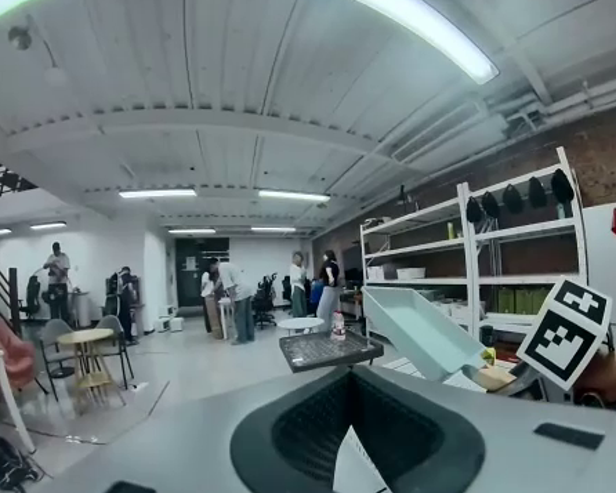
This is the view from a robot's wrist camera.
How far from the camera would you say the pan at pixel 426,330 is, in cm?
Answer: 33.6 centimetres
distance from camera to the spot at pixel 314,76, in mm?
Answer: 1651 millimetres
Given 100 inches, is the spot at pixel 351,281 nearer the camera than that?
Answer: nope
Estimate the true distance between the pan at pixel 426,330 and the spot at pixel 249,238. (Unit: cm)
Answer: 614.8 centimetres
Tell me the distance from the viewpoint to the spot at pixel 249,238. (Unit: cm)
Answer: 615.4 centimetres
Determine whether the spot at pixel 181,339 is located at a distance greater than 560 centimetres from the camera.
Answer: nope
